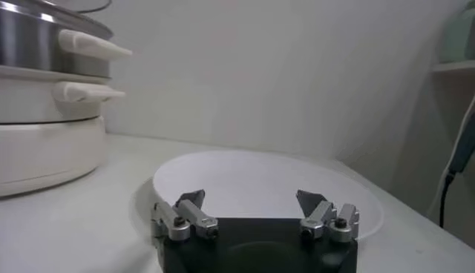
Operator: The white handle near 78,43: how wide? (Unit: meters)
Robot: About 0.025 meters
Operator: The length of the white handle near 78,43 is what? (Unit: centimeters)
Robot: About 9.3 centimeters
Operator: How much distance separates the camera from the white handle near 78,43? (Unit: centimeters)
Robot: About 28.6 centimeters
